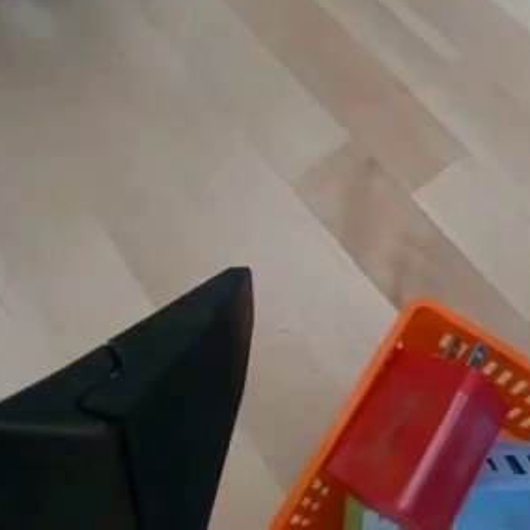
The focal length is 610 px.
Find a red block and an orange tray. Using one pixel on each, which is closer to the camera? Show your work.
Red block: pixel (420, 433), depth: about 20.8 cm
Orange tray: pixel (430, 331), depth: about 25.5 cm
Depths: 20.8 < 25.5
Answer: red block
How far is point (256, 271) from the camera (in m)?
0.312
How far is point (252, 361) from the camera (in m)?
0.291
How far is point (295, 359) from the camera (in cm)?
29.2
